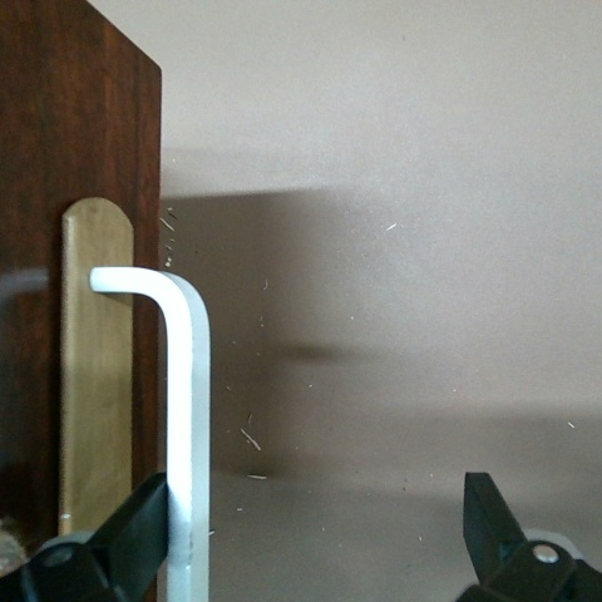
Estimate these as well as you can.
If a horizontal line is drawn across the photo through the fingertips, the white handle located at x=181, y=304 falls above it.
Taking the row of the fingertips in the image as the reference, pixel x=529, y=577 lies below it.
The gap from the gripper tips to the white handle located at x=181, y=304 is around 78 mm.
